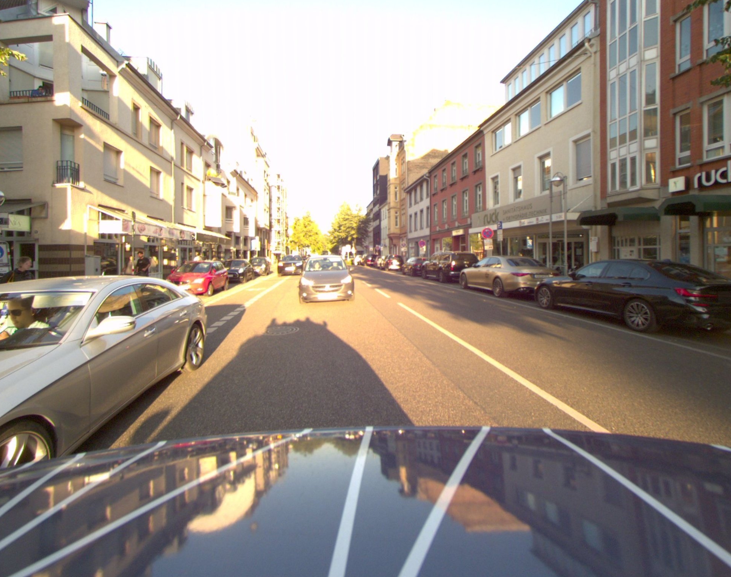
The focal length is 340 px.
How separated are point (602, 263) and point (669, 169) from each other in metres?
3.88

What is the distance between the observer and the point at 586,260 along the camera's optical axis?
16.0m

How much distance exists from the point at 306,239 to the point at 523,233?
170ft

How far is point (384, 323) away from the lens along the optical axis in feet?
26.3

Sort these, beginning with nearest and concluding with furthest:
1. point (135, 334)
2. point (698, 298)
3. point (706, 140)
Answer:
point (135, 334), point (698, 298), point (706, 140)

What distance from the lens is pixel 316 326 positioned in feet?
26.2

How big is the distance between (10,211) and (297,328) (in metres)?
13.5

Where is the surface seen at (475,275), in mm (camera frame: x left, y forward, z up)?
(-4479, 13966, 548)

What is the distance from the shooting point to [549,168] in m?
16.6

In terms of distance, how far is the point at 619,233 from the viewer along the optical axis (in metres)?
12.3

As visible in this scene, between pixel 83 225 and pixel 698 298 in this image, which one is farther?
pixel 83 225

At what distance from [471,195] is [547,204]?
10.5 meters

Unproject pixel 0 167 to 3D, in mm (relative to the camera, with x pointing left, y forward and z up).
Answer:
(14009, 13040, 4645)

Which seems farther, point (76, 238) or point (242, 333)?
point (76, 238)

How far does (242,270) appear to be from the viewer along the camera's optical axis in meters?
20.5

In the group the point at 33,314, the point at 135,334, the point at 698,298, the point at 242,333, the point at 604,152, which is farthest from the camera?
the point at 604,152

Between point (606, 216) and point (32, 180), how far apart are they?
2043cm

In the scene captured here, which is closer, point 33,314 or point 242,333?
point 33,314

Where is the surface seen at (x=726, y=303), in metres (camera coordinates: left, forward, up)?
(-6.06, 5.76, -0.24)

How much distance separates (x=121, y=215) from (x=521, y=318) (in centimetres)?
1685

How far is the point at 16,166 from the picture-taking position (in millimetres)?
13021

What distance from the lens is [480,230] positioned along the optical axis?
2040 cm

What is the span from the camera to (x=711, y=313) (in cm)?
566
